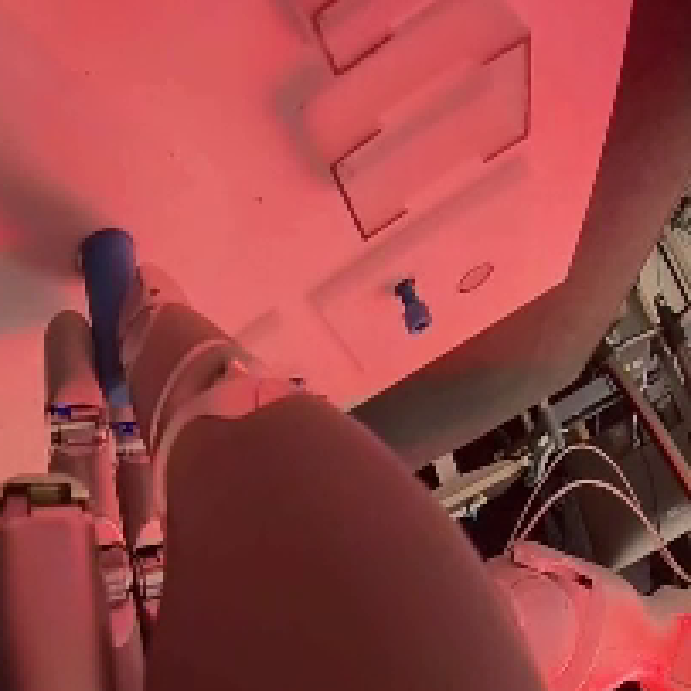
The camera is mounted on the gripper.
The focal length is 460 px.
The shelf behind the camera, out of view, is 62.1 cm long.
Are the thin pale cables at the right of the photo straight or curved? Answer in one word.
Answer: Curved
How far away does the spot at pixel <22, 440> sit from the point where this was shot? No need to be exact.
Answer: approx. 179 mm
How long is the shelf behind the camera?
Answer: The shelf behind the camera is 62.1 cm long.
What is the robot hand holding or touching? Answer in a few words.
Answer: A blue cylinder
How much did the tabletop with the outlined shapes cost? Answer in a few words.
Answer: Can't tell from the photo.
Determine whether the spot at pixel <311, 365> or the small blue peg at <110, 294> is closer to the camera.
Answer: the small blue peg at <110, 294>
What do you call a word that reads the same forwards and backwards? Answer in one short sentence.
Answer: It is called a palindrome.
